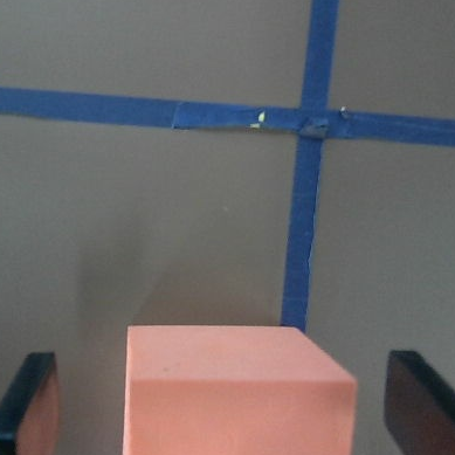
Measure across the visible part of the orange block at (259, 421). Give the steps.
True size ~ 6.0 cm
Opposite edges: (125, 421), (353, 421)
Size in the image = 353 - 125 = 228 px
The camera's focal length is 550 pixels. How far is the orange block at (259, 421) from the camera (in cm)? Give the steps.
Distance from the camera = focal length * true size / size in the image = 550 * 6.0 / 228 = 14.5 cm
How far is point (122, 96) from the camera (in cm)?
19.2
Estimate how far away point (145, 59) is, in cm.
19.2
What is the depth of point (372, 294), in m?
0.207
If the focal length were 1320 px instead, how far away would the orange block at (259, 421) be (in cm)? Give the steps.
Distance from the camera = focal length * true size / size in the image = 1320 * 6.0 / 228 = 34.7 cm
